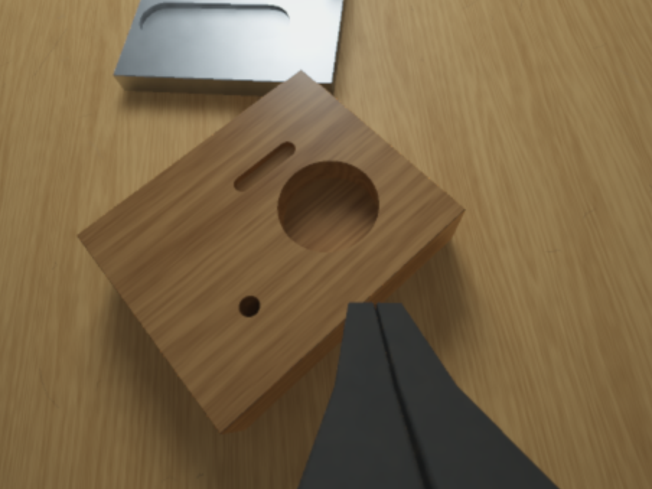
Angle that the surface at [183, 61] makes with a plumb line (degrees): 90 degrees
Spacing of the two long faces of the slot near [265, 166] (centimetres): 1 centimetre
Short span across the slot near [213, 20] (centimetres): 3 centimetres
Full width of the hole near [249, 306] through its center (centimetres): 1 centimetre
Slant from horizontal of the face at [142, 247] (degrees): 0 degrees
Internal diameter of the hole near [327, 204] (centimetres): 5 centimetres
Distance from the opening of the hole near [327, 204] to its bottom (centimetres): 2 centimetres
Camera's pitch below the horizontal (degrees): 68 degrees
